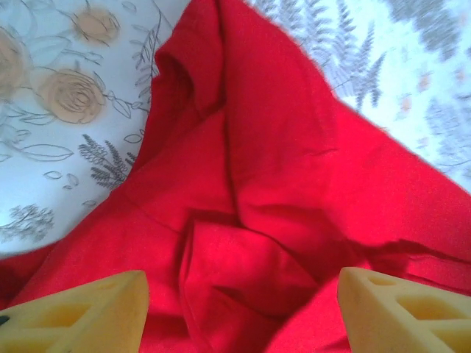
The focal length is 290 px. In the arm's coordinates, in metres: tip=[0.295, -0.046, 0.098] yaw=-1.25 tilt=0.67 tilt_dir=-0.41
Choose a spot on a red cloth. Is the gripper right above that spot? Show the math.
Red cloth: at (262, 187)
Spot straight below the gripper: (188, 247)
Gap right in the picture ≈ 0.040 m
Gap up in the picture ≈ 0.030 m
Picture right, in the arm's axes = (cos(yaw), sin(yaw)) = (cos(-1.25), sin(-1.25)) = (0.315, -0.949)
Picture up, in the arm's axes = (-sin(yaw), cos(yaw)) = (0.949, 0.315)
Move = gap right * picture right + gap up * picture up = 0.040 * (0.315, -0.949) + 0.030 * (0.949, 0.315) = (0.041, -0.029) m
New position = tip + move = (0.295, -0.046) + (0.041, -0.029) = (0.336, -0.075) m
Length of the move = sqrt(0.041^2 + (-0.029)^2) = 0.050 m
Lined up (within 0.02 m)? 0.050 >= 0.02, so no
